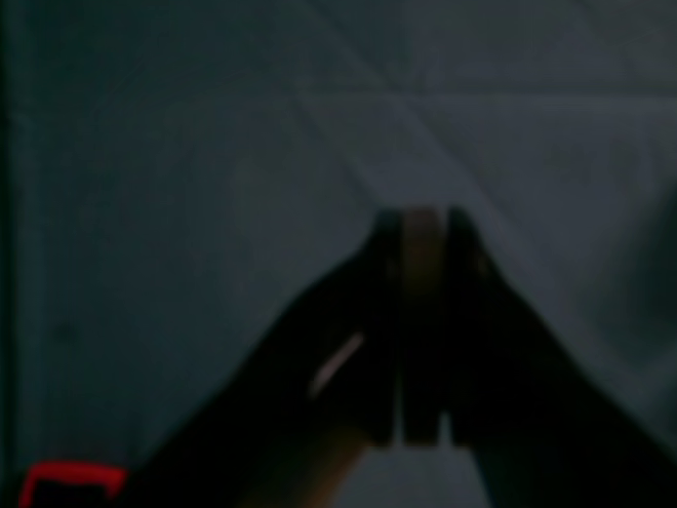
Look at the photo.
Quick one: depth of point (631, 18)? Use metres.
0.227

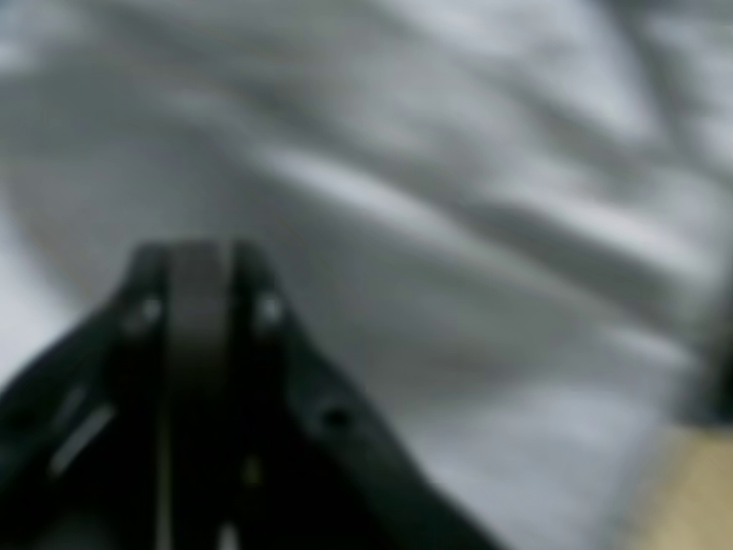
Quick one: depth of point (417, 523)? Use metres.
0.071

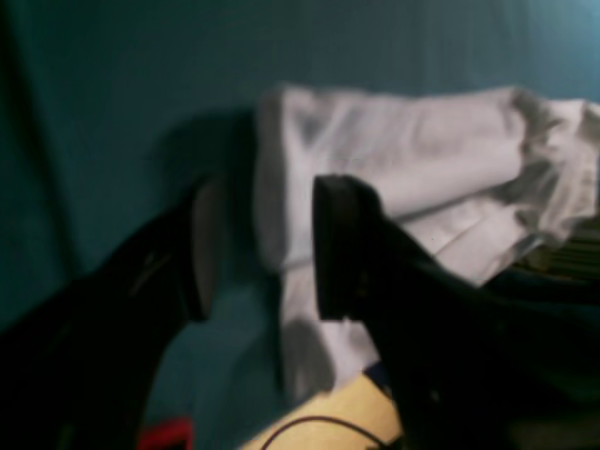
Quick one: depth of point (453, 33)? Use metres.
0.314

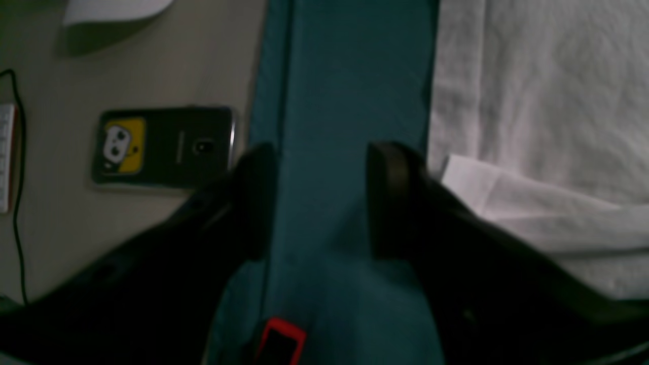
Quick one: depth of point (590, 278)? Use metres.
0.149

